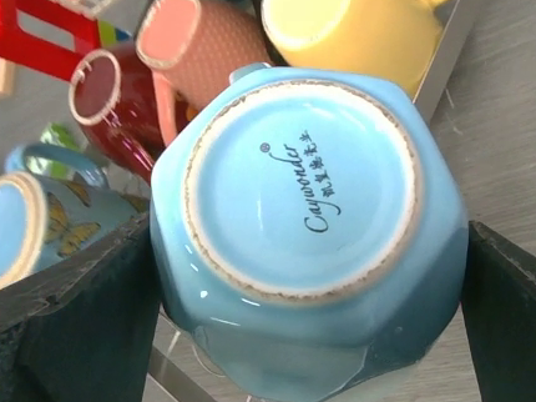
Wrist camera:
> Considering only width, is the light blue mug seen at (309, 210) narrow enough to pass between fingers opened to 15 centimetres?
Yep
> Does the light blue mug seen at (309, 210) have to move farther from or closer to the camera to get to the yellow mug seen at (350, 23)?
farther
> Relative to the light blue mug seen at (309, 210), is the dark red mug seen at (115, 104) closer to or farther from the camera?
farther
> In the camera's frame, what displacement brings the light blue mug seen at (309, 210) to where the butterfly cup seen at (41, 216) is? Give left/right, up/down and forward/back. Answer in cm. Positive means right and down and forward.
-17.8, 2.3, 24.0
